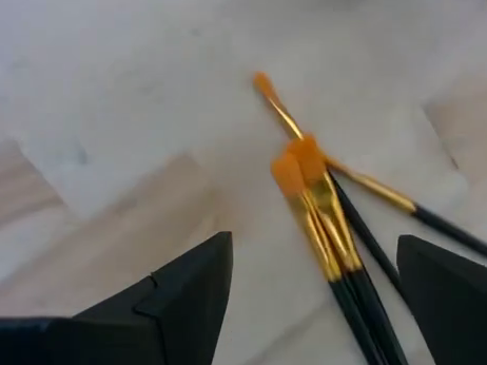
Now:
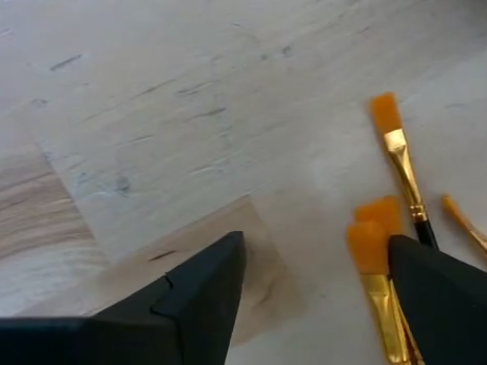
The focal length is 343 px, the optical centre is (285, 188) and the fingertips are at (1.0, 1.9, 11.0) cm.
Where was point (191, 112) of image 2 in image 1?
[129, 88]
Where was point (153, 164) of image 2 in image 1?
[104, 135]
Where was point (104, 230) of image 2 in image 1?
[72, 195]
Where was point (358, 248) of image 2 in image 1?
[281, 177]
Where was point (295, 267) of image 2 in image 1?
[234, 200]
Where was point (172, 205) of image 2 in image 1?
[125, 165]
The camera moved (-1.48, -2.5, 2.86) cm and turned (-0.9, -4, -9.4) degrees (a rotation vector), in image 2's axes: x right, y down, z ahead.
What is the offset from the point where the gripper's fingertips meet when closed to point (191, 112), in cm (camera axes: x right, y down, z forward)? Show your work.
Same point in image 1: (129, 88)
Lens distortion: small
With the camera's turn undone = (129, 88) rotated by (0.9, 4, 9.4) degrees = (174, 63)
Disparity in y = 63 - 112 = -49 px
Pixels from centre = 63 - 188 = -125 px
Depth = (focal length * move down - pixels from centre * move ahead) / disparity = (343 * (-2.5) - (-125) * 2.86) / (-49) = (-857.5 - (-357.5)) / (-49) = -500 / (-49) = 10.2 cm
Right of the camera = (x - centre x) * depth / focal length = (191 - 285) * 10.2 / 343 = -2.8 cm
Down from the camera = (y - centre y) * depth / focal length = (112 - 188) * 10.2 / 343 = -2.3 cm
Offset = (right, down, depth) - fingertips = (-2.8, -2.3, 10.2) - (1.0, 1.9, 11.0) = (-3.8, -4.2, -0.8) cm
Between the fingers? no
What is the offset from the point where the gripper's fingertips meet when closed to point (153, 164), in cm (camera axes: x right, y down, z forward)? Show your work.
Same point in image 1: (104, 135)
Lens distortion: small
With the camera's turn undone = (104, 135) rotated by (0.9, 4, 9.4) degrees = (144, 105)
Disparity in y = 105 - 164 = -59 px
Pixels from centre = 105 - 188 = -83 px
Depth = (focal length * move down - pixels from centre * move ahead) / disparity = (343 * (-2.5) - (-83) * 2.86) / (-59) = (-857.5 - (-237.38)) / (-59) = -620.12 / (-59) = 10.5 cm
Right of the camera = (x - centre x) * depth / focal length = (153 - 285) * 10.5 / 343 = -4.0 cm
Down from the camera = (y - centre y) * depth / focal length = (164 - 188) * 10.5 / 343 = -0.7 cm
Offset = (right, down, depth) - fingertips = (-4.0, -0.7, 10.5) - (1.0, 1.9, 11.0) = (-5.0, -2.6, -0.5) cm
Between the fingers? no
